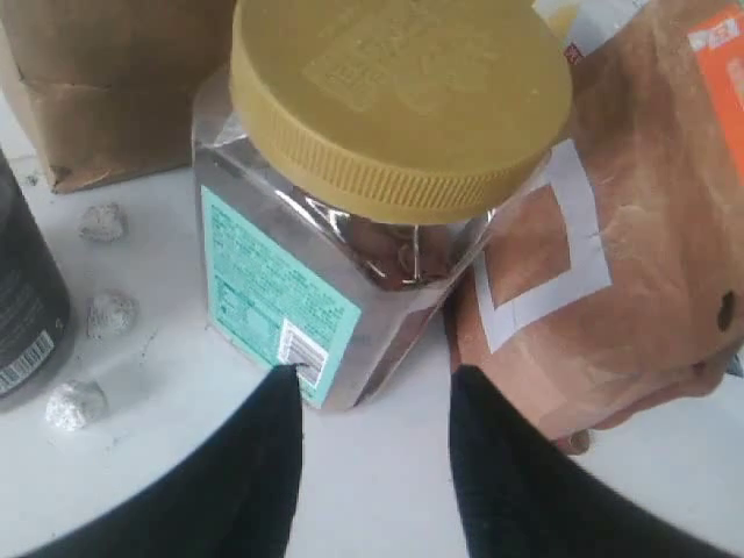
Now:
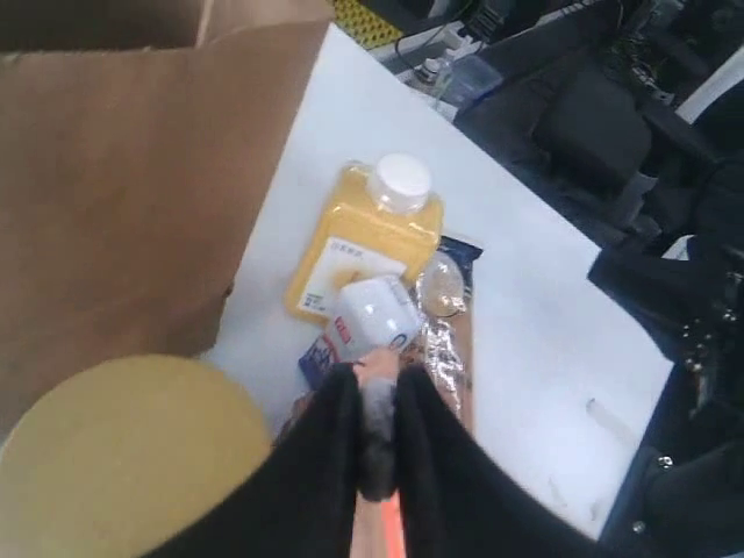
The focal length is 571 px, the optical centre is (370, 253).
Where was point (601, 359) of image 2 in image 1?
out of view
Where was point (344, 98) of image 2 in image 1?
out of view
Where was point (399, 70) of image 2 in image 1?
out of view
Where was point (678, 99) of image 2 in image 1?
out of view
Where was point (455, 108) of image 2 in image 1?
out of view
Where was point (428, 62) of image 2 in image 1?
out of view
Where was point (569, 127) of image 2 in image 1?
out of view
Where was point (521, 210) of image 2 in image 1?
out of view
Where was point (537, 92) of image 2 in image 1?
out of view
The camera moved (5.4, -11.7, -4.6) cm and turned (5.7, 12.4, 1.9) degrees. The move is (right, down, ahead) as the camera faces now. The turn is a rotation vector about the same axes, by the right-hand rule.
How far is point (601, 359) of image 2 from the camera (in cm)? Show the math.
Same point in image 1: out of view, so can't triangulate
Depth ≈ 56.2 cm
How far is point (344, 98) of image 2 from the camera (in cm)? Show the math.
Same point in image 1: out of view, so can't triangulate
Depth ≈ 69.2 cm
